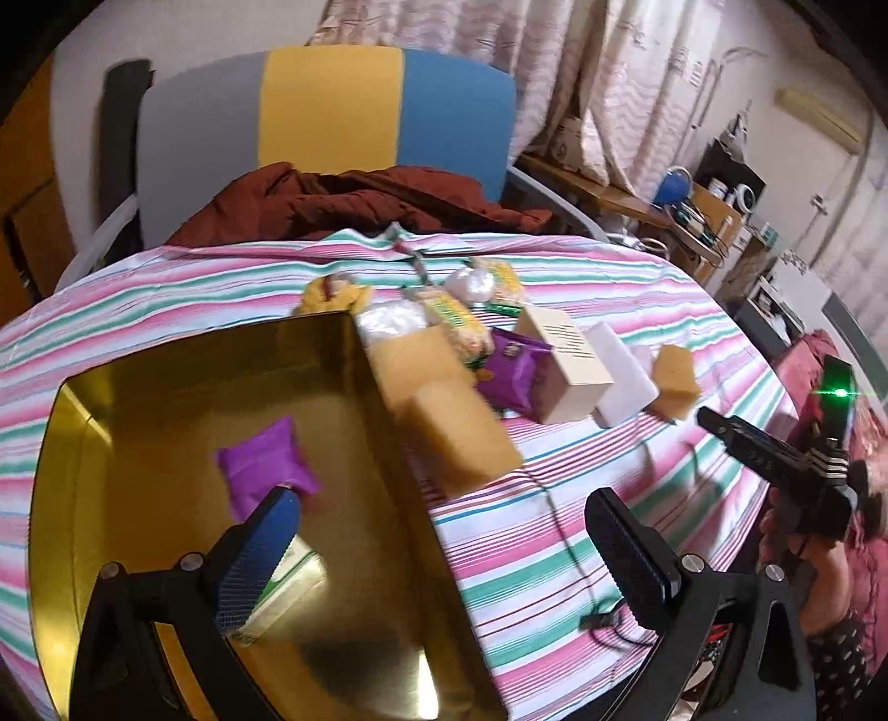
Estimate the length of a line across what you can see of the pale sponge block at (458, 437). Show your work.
Real size: about 6.4 cm
Edge pixels: (427, 384), (485, 484)
Apparent size = sqrt((485 - 427)^2 + (484 - 384)^2) = 116 px
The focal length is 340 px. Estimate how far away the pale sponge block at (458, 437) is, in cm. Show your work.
Depth = focal length * real size / apparent size = 340 * 6.4 / 116 = 18.8 cm
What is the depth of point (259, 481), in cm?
17.5
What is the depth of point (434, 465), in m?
0.195
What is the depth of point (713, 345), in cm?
46.8
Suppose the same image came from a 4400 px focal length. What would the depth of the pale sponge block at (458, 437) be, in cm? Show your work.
Depth = focal length * real size / apparent size = 4400 * 6.4 / 116 = 242.8 cm
